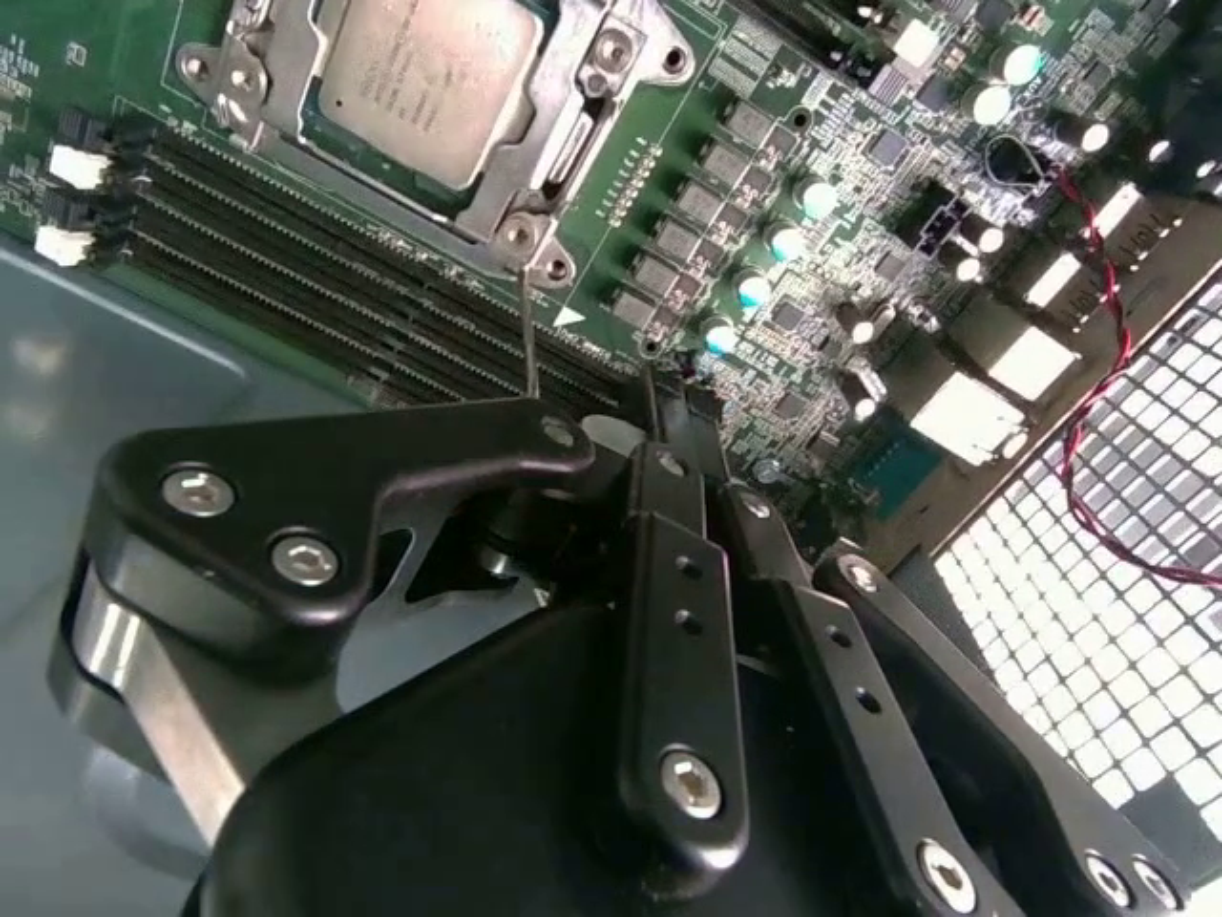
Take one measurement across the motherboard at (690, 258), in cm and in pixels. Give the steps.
True size ≈ 24.2 cm
Opposite edges: (50, 258), (1074, 258)
Size in pixels = 1074 − 50 = 1024 px
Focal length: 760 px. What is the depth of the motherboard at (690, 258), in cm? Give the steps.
Distance from the camera = focal length × true size ÷ size in pixels = 760 × 24.2 ÷ 1024 = 18.0 cm
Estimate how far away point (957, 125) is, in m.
0.175
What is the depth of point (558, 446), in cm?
11.1
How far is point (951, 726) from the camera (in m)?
0.096
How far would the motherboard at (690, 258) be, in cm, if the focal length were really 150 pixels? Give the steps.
Distance from the camera = focal length × true size ÷ size in pixels = 150 × 24.2 ÷ 1024 = 3.5 cm
